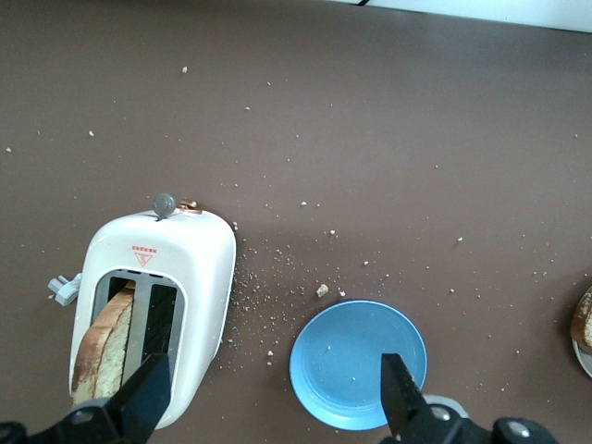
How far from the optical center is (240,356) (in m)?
0.53

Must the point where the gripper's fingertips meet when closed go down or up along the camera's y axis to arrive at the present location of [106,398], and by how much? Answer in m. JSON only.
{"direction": "down", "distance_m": 0.090}

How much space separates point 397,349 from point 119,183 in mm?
462

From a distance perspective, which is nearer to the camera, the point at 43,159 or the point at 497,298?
the point at 43,159

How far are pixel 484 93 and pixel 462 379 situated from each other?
1.390 feet

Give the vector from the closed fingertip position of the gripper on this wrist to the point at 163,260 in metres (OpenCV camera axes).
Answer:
(-0.121, -0.029, 0.182)

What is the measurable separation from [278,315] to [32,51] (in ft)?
1.60

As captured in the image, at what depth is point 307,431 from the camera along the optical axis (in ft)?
1.79

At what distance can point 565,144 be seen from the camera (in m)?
0.51

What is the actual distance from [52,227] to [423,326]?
0.55 m

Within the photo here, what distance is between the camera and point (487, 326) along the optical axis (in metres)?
0.54

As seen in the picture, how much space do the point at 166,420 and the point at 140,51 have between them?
0.46m

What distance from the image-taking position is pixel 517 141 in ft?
1.66

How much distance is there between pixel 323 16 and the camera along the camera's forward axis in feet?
1.57

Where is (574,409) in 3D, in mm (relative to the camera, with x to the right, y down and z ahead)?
(430, 286, 556)

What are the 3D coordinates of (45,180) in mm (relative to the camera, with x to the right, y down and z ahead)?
(-350, -62, 491)

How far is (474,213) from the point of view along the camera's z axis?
20.33 inches

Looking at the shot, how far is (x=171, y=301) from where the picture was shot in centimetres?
38.5

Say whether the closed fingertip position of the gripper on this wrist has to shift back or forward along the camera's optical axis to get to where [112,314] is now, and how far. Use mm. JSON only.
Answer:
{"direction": "forward", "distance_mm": 159}

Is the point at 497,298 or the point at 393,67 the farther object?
the point at 497,298

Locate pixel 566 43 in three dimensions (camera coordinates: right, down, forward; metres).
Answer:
(0.371, -0.253, 0.494)

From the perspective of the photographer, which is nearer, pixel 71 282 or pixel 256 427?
pixel 71 282

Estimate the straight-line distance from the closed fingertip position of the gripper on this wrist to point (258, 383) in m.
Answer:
0.41

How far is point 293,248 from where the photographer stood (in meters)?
0.51

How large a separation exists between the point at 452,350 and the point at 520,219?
0.22 metres
